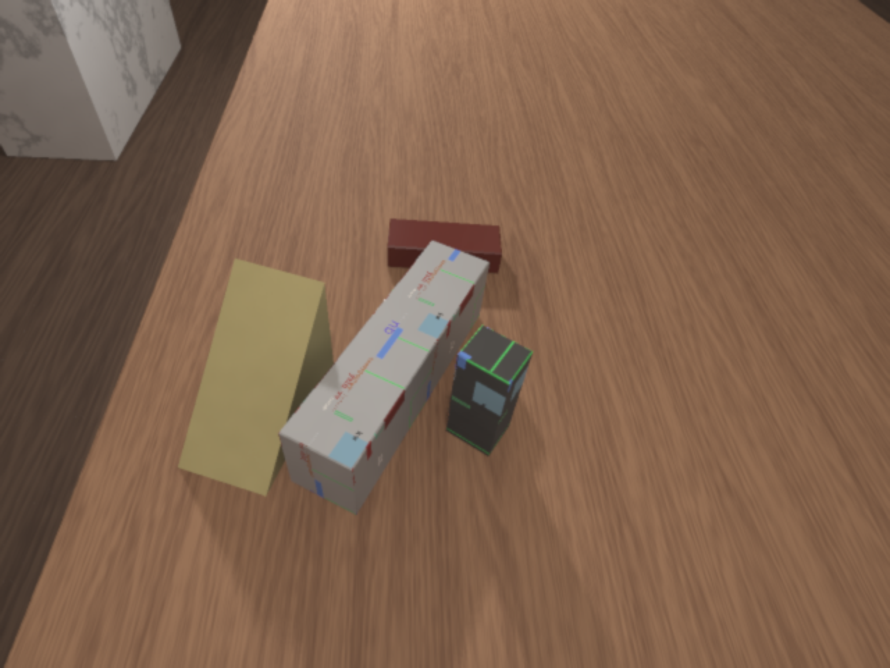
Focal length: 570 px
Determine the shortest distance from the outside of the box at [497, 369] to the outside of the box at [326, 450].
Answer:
approximately 0.020 meters
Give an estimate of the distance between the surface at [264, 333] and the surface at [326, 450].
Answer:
approximately 0.083 meters
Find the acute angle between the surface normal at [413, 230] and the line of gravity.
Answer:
approximately 0 degrees
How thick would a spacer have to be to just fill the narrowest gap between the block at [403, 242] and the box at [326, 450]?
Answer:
approximately 0.027 meters
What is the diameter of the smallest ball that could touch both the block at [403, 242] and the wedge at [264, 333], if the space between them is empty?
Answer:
approximately 0.104 meters
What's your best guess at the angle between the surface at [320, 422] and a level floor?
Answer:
approximately 0 degrees
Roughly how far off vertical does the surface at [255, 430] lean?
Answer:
approximately 50 degrees
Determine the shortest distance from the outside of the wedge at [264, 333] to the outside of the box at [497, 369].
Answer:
approximately 0.083 meters
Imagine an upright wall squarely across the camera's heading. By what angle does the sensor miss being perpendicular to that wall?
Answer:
approximately 41 degrees
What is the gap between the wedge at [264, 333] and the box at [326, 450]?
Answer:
approximately 0.009 meters
